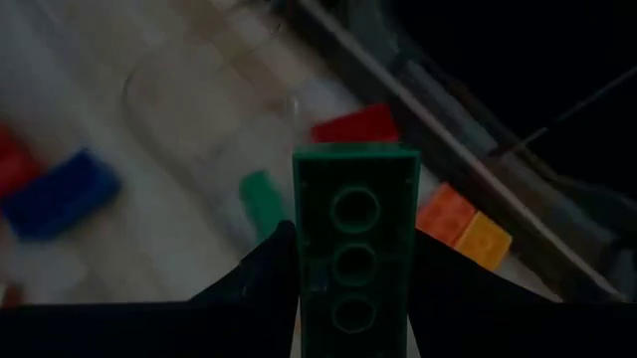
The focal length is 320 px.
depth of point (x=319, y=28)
Around 30.2cm.
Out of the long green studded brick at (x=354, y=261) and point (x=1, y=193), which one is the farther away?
That's point (x=1, y=193).
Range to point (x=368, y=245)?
8.4cm, roughly.
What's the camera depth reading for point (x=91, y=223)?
Estimated at 24.4cm.
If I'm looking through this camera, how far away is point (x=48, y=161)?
The depth is 25.6cm.
